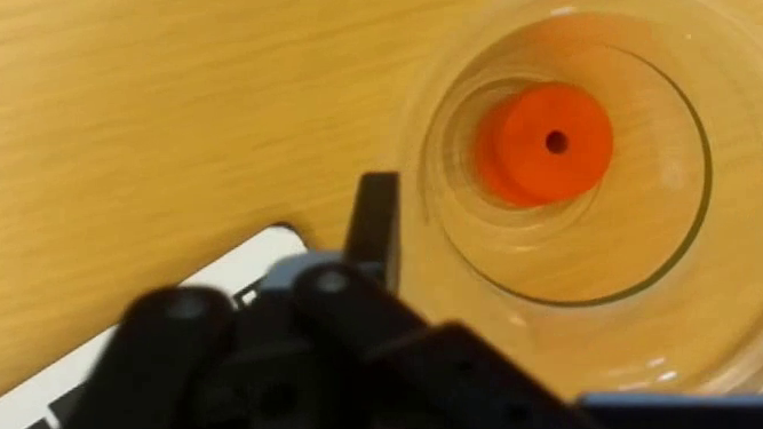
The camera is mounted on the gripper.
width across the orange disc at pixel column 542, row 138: 0.045 m
